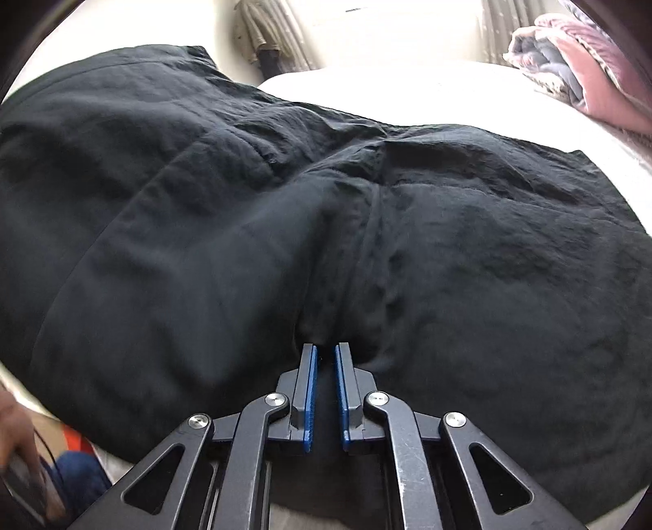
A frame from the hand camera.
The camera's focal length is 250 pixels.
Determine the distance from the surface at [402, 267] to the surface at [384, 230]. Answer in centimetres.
around 3.0 cm
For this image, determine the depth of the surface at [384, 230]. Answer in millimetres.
around 148 mm
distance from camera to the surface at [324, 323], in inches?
around 5.0 in
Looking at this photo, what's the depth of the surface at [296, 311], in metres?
around 0.129 m
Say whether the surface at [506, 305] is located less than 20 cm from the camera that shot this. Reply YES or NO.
YES
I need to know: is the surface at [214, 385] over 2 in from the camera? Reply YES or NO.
YES
